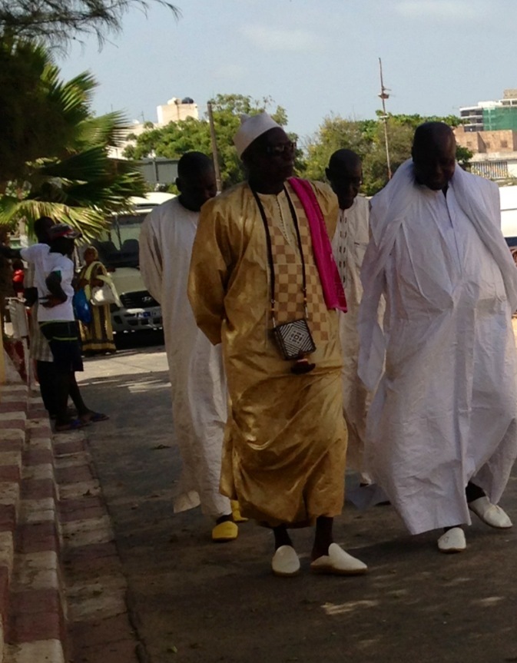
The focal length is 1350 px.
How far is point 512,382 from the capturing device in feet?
20.1

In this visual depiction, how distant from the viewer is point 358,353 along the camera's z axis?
22.9 feet

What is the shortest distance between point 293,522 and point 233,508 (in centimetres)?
119

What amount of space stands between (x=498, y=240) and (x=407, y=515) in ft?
4.24

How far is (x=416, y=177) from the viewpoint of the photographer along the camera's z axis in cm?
610

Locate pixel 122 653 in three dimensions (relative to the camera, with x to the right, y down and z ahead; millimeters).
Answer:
(-485, 1148, 4816)

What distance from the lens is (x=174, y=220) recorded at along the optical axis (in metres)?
6.77

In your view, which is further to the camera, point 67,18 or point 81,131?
point 81,131

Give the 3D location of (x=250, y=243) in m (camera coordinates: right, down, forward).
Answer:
(-0.03, -0.36, 5.50)

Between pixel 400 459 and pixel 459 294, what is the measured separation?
771mm

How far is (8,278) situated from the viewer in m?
13.7

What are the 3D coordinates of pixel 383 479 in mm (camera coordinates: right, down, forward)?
(563, 664, 6078)

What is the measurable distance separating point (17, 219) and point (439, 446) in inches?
535

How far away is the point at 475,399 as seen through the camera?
20.1 feet

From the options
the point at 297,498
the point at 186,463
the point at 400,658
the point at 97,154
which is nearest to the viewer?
the point at 400,658

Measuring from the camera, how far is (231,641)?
4836 mm

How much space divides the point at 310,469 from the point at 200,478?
1.22 meters

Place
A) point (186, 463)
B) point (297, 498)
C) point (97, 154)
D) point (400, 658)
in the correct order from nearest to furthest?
1. point (400, 658)
2. point (297, 498)
3. point (186, 463)
4. point (97, 154)

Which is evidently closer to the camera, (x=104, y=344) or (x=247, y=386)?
(x=247, y=386)

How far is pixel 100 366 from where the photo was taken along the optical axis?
61.1ft

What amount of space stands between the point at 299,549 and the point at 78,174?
12.8 meters

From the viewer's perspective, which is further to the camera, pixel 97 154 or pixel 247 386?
pixel 97 154

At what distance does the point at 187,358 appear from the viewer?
6.71 m
